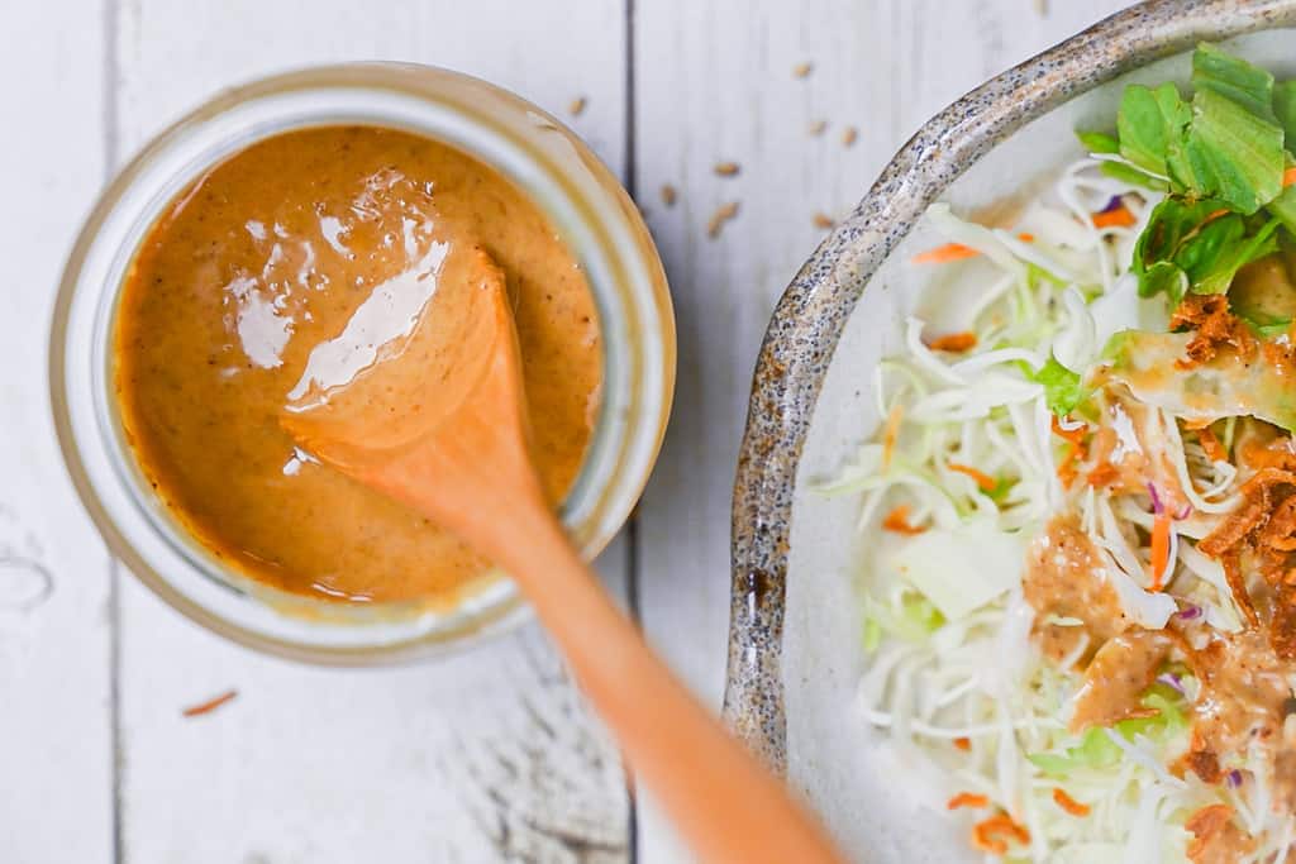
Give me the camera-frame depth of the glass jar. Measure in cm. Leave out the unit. 26.9
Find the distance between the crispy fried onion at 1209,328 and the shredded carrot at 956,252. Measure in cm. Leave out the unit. 3.7
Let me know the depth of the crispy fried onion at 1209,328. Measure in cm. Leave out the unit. 27.6
